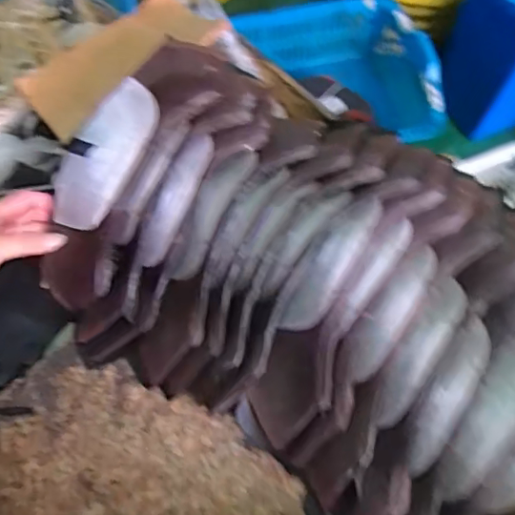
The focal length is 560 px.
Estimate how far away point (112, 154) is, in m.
0.486
